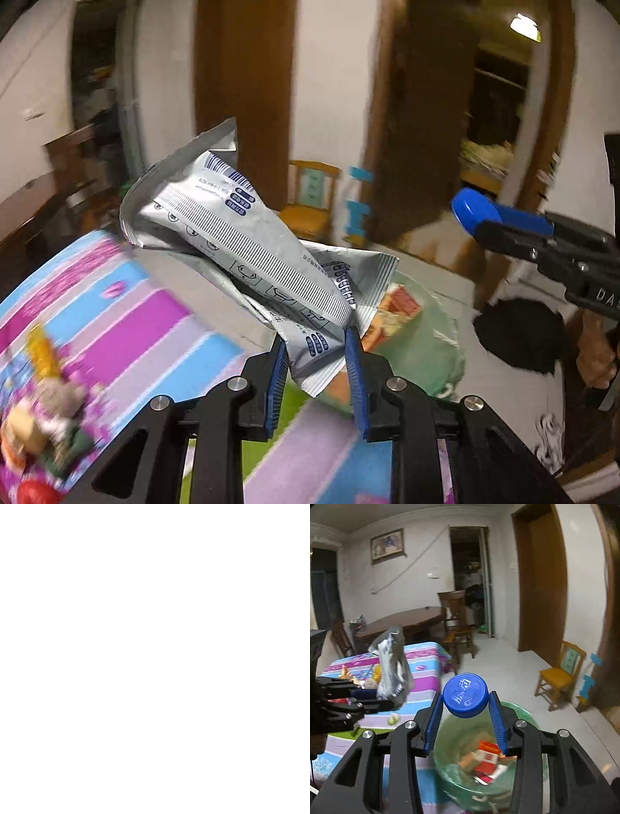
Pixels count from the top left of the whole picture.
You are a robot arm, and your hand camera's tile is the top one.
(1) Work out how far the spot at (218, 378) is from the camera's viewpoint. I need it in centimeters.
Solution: 23.5
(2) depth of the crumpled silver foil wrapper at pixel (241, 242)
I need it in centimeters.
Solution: 9.7
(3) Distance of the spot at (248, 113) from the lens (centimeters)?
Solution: 156.8
